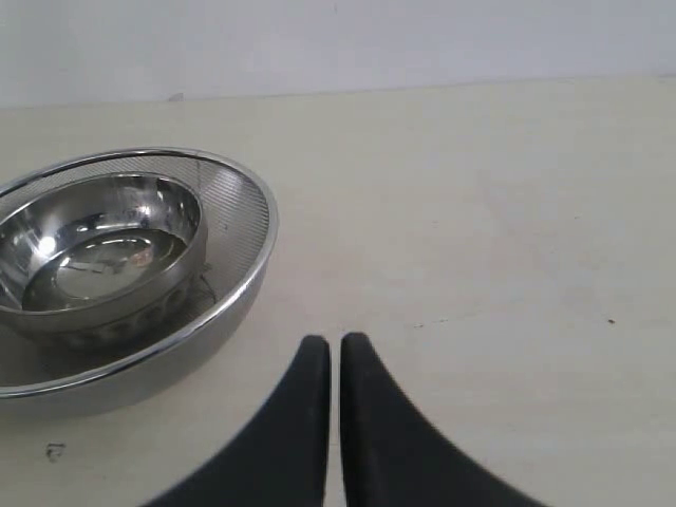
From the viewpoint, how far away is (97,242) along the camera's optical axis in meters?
0.36

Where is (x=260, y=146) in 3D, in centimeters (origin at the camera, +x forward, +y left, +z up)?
(55.6, 8.2, 8.9)

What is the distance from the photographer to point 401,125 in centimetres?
57.8

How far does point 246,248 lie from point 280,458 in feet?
0.91

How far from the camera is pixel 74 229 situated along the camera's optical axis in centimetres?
36.4

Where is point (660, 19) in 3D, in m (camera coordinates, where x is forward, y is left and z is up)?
(0.606, -0.374, 0.242)

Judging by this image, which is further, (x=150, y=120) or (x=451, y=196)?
(x=150, y=120)

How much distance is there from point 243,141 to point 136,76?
0.19 metres

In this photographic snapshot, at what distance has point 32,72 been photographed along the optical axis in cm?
64.6

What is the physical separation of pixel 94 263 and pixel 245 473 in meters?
0.32

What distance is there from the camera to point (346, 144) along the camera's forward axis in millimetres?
551

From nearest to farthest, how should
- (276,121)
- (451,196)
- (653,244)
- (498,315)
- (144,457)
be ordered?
(144,457), (498,315), (653,244), (451,196), (276,121)

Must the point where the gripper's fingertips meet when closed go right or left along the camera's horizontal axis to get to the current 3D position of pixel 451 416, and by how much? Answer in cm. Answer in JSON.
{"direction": "right", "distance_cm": 6.3}

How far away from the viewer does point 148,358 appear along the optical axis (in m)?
0.23

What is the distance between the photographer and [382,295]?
365 millimetres

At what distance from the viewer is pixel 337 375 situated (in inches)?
3.65

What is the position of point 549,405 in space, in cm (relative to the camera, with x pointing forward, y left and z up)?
(29.0, -11.8, -9.7)

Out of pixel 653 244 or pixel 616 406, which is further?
pixel 653 244

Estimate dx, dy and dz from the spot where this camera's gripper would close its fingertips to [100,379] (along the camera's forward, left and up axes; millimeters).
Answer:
(108, 102, -34)

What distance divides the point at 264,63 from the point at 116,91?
0.19 m

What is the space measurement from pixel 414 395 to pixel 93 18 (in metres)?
0.56

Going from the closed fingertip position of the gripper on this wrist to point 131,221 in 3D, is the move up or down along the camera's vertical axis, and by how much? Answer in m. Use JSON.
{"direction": "up", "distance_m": 0.038}

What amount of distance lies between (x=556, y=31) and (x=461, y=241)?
1.164ft

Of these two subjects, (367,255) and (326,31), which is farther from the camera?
(326,31)

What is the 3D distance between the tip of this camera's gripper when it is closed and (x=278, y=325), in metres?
0.23

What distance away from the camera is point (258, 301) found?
366 millimetres

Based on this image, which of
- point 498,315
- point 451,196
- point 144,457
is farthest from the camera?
point 451,196
